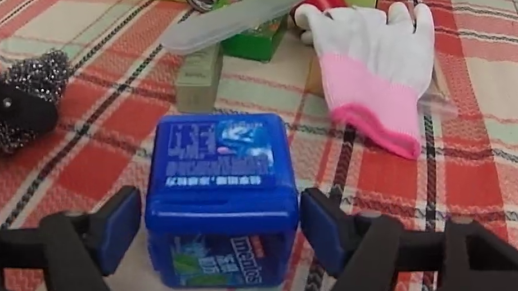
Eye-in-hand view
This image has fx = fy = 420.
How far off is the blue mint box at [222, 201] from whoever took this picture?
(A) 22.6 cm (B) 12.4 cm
(B) 12.4 cm
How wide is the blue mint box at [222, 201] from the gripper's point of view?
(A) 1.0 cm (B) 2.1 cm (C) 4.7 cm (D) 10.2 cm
(C) 4.7 cm
